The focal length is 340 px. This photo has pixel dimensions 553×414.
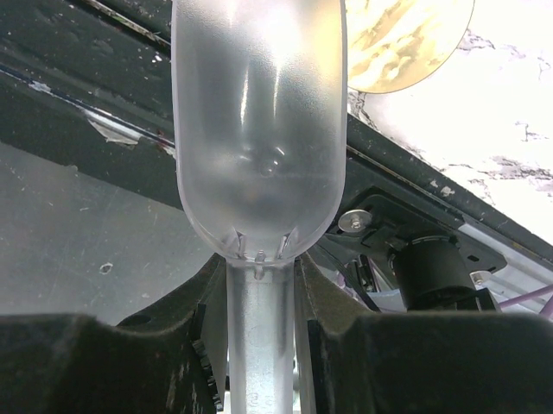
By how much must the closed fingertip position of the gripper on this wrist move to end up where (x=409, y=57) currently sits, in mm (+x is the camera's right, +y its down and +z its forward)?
(80, -107, 43)

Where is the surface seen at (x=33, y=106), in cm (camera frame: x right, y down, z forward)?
(-16.4, -6.9, 22.3)

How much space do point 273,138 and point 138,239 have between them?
0.857 feet

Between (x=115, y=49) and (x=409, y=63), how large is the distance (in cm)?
17.4

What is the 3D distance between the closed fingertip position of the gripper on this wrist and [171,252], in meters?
0.222

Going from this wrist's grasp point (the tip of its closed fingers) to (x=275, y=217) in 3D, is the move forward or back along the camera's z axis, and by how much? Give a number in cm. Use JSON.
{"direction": "back", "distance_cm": 3.2}

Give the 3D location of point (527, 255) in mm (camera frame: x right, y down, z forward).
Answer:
(269, 50, 363)

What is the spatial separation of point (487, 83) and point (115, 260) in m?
0.364

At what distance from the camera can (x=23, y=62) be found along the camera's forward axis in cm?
20.5

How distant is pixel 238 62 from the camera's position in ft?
0.352

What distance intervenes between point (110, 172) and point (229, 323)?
0.666ft

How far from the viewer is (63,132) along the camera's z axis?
23.8 cm

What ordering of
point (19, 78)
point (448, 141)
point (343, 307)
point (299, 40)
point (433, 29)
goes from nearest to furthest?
point (343, 307) < point (299, 40) < point (433, 29) < point (19, 78) < point (448, 141)

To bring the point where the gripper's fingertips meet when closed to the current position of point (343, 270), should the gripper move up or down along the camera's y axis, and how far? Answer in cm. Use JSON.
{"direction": "down", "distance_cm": 4.7}

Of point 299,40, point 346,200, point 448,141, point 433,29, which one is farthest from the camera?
point 346,200

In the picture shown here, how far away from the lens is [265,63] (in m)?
0.108

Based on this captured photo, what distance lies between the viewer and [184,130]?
11.6cm

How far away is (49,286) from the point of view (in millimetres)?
396

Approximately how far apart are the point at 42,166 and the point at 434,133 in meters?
0.299

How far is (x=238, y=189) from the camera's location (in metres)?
0.114

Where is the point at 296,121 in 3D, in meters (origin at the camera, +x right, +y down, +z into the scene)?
(0.006, -0.029, 0.113)

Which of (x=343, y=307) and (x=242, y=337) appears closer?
(x=343, y=307)

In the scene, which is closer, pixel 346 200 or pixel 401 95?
pixel 401 95

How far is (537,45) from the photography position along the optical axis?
19.9 centimetres

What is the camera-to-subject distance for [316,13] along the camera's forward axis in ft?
0.353

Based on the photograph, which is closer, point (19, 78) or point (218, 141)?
point (218, 141)
